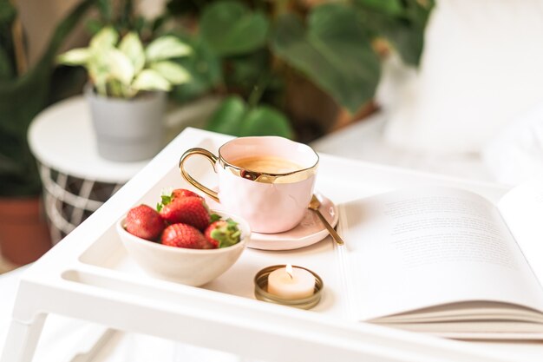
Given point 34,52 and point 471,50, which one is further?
point 34,52

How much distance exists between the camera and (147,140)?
1483mm

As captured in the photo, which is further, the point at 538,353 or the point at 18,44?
the point at 18,44

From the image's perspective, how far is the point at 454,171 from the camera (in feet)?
4.89

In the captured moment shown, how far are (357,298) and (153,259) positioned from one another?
20cm

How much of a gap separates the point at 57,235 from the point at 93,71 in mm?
471

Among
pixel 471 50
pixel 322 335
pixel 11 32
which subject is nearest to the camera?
pixel 322 335

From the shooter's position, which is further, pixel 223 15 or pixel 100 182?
pixel 100 182

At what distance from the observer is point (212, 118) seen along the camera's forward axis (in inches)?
65.6

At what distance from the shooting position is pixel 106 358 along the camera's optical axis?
90 cm

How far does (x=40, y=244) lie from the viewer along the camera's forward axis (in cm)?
186

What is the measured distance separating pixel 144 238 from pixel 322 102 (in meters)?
1.69

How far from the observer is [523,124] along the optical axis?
1374 mm

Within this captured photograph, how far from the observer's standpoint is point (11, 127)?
1766mm

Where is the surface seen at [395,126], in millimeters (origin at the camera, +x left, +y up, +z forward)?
(-307, 136, 1645)

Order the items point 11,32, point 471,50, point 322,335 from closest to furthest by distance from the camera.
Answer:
point 322,335, point 471,50, point 11,32

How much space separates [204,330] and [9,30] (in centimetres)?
148

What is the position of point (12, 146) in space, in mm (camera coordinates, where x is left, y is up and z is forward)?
(732, 98, 1875)

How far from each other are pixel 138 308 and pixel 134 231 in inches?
3.3

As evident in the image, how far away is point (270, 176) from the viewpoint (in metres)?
0.73

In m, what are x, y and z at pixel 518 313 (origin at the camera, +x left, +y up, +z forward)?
(-0.23, -0.13, 0.63)

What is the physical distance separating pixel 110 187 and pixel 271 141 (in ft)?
4.42

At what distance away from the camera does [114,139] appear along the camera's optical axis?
56.9 inches
